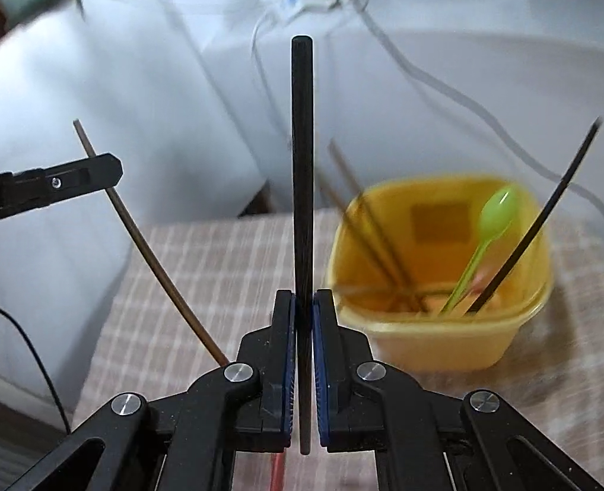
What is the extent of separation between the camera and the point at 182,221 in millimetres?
625

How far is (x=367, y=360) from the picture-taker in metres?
0.089

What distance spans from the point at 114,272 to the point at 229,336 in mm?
273

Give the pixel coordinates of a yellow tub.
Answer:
[435,341]

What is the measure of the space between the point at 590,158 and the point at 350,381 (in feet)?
1.261

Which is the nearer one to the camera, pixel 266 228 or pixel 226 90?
pixel 266 228

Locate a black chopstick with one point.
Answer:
[302, 168]

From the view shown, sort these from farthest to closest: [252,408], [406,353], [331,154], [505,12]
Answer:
[331,154]
[505,12]
[406,353]
[252,408]

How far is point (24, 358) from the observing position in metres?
0.442

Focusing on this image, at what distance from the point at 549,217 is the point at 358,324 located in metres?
0.295

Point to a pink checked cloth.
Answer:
[204,263]

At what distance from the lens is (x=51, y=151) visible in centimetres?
40.7

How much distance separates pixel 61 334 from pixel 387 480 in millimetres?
607

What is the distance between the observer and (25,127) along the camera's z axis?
0.365 metres

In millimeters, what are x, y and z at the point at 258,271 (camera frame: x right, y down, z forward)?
(-53, 31, 442)

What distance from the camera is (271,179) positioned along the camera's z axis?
74.3 centimetres

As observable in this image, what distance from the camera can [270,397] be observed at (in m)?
0.077

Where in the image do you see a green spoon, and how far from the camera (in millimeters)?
[489, 228], 239 millimeters

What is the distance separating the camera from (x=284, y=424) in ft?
0.232

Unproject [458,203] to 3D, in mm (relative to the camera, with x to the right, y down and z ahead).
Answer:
(120, -30, 262)
